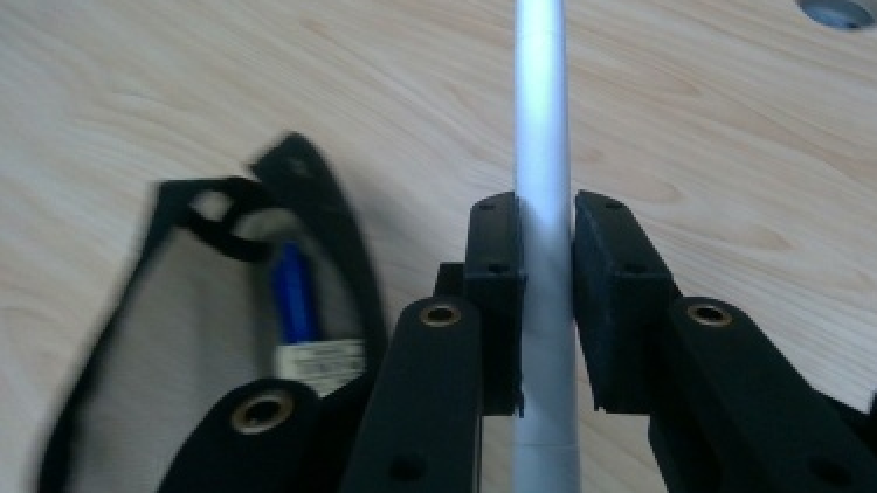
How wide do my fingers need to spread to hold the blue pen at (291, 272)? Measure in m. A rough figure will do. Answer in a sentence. In reality, the blue pen at (291, 272) is 0.02 meters wide.
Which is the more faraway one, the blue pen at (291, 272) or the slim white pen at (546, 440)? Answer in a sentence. Between the blue pen at (291, 272) and the slim white pen at (546, 440), the greater distance from the camera belongs to the blue pen.
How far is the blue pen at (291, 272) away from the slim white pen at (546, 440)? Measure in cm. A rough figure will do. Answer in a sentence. Measured point to point, the blue pen at (291, 272) and the slim white pen at (546, 440) are 18 centimeters apart.
